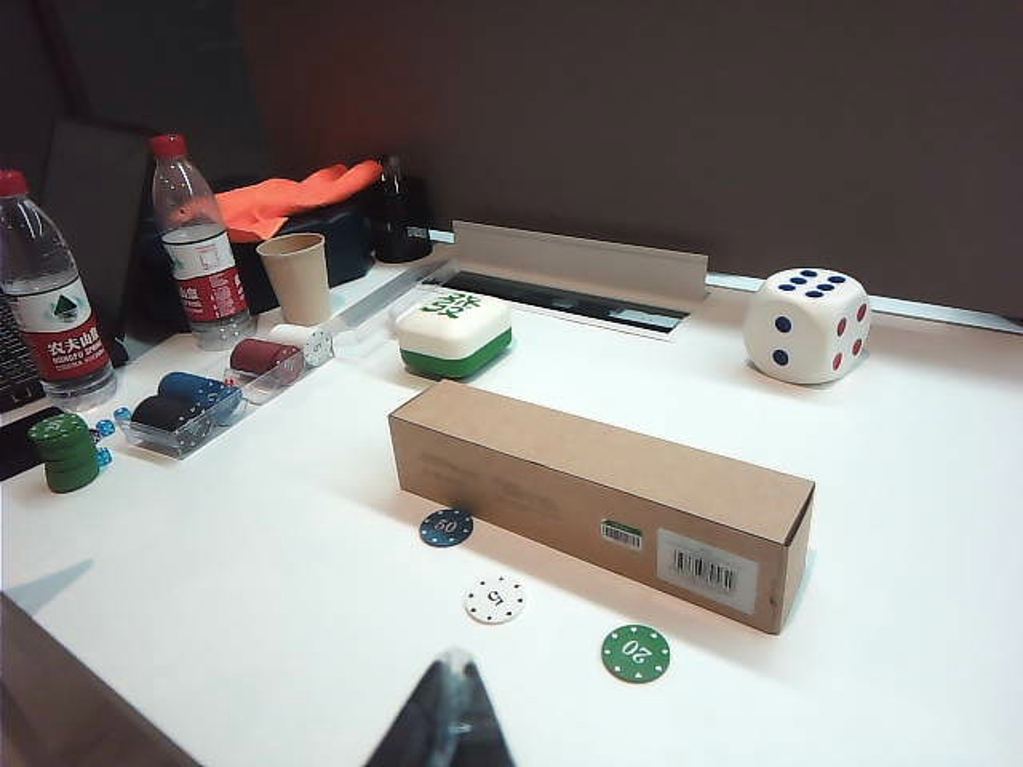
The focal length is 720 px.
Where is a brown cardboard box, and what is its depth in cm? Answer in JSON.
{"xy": [708, 528], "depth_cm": 41.2}
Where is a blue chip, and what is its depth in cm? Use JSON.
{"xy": [445, 528], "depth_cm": 52.0}
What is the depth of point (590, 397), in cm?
66.2
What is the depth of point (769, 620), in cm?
41.5
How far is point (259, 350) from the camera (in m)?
0.719
